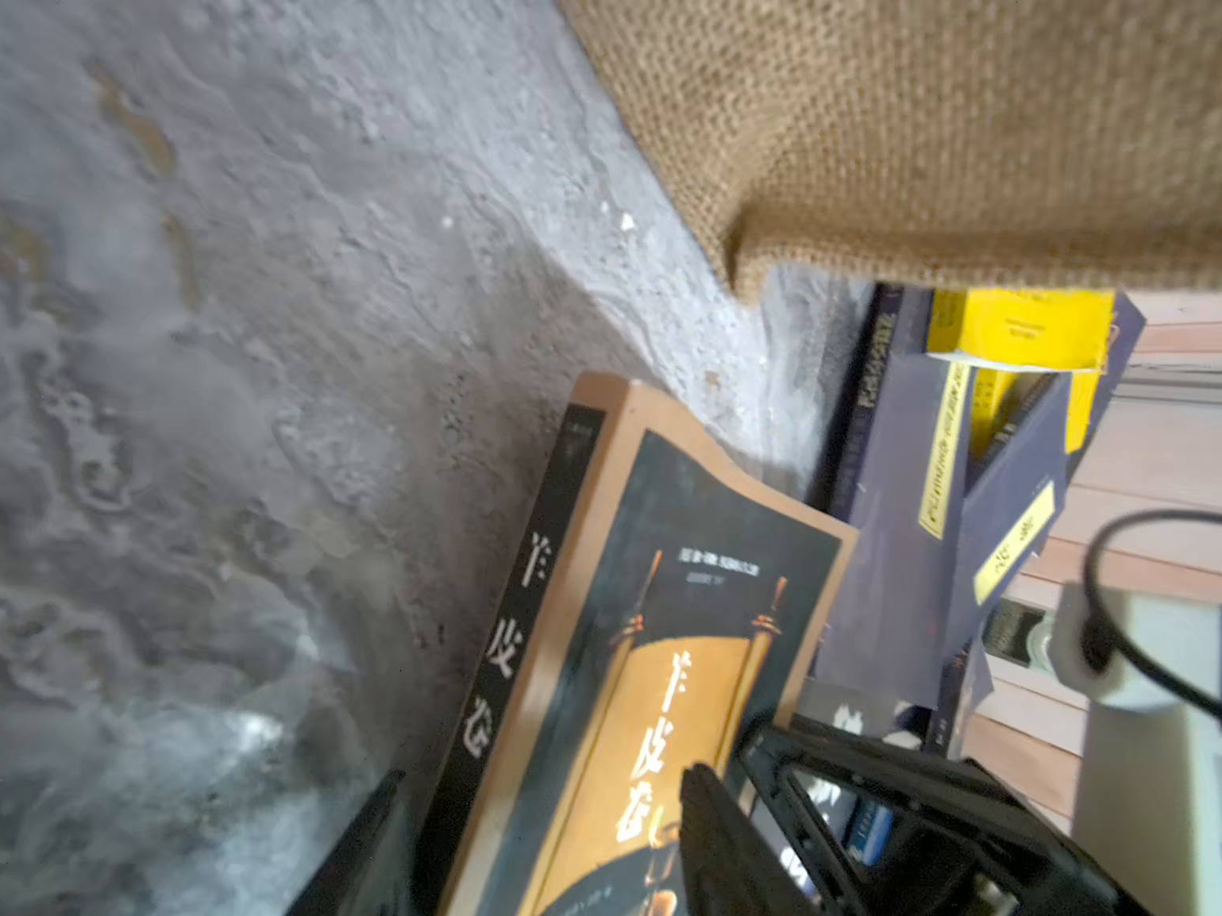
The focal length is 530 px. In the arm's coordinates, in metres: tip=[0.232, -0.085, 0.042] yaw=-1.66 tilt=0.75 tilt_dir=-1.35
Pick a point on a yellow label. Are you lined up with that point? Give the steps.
Yellow label: pixel (1042, 507)
Where the gripper would land if lowered vertically: (550, 789)
Offset right in the picture ≈ 0.440 m
Offset up in the picture ≈ -0.036 m (as if seen from straight overhead; perspective puts the point's pixel above the landing spot)
Picture right, in the arm's axes = (cos(yaw), sin(yaw)) = (cos(-1.66), sin(-1.66)) = (-0.089, -0.996)
Picture up, in the arm's axes = (-sin(yaw), cos(yaw)) = (0.996, -0.089)
Move = offset right * picture right + offset up * picture up = 0.440 * (-0.089, -0.996) + (-0.036) * (0.996, -0.089) = (-0.075, -0.435) m
Goal = tip + move = (0.232, -0.085) + (-0.075, -0.435) = (0.157, -0.520) m
Distance to move = sqrt((-0.075)^2 + (-0.435)^2) = 0.441 m
Lined up (within 0.02 m)? 0.441 >= 0.02, so no
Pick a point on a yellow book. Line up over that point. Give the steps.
Yellow book: pixel (1000, 329)
Where the gripper would land if lowered vertically: (550, 789)
Offset right in the picture ≈ 0.278 m
Offset up in the picture ≈ 0.075 m
Picture right, in the arm's axes = (cos(yaw), sin(yaw)) = (cos(-1.66), sin(-1.66)) = (-0.089, -0.996)
Picture up, in the arm's axes = (-sin(yaw), cos(yaw)) = (0.996, -0.089)
Move = offset right * picture right + offset up * picture up = 0.278 * (-0.089, -0.996) + 0.075 * (0.996, -0.089) = (0.050, -0.284) m
Goal = tip + move = (0.232, -0.085) + (0.050, -0.284) = (0.282, -0.369) m
Distance to move = sqrt(0.050^2 + (-0.284)^2) = 0.288 m
Lined up before moving (within 0.02 m)? 0.288 >= 0.02, so no
